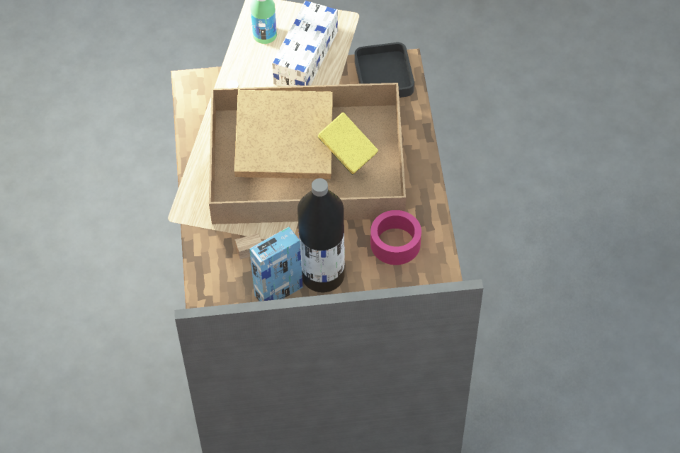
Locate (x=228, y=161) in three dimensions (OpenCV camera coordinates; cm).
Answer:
(-23.7, -13.9, 313.2)

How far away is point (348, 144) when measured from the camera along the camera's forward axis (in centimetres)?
303.0

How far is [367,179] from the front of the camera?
3.10 meters

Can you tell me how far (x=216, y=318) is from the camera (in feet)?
9.00

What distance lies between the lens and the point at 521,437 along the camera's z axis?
3536 millimetres

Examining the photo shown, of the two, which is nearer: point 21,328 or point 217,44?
point 21,328

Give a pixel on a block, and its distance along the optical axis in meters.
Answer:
[246,244], 2.983 meters

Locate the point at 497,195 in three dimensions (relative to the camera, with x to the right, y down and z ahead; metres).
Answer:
(0.421, -0.082, 3.930)

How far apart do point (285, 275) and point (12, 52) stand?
1691mm

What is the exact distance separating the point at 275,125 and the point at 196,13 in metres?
1.33

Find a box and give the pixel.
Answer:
(277, 266)

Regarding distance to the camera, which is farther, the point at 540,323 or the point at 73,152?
the point at 73,152

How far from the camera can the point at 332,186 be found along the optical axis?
10.147 ft

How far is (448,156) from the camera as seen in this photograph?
400.4 centimetres

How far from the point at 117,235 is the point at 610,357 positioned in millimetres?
1310

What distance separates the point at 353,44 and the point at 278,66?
41.95 inches

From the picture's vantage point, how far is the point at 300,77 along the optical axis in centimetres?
319.5

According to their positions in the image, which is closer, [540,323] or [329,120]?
[329,120]

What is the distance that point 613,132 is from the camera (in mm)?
4044
